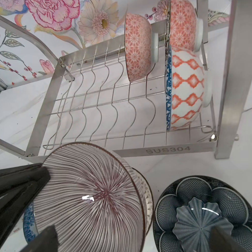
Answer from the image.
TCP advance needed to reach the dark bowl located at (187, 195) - 11.3 centimetres
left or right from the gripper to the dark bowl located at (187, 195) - right
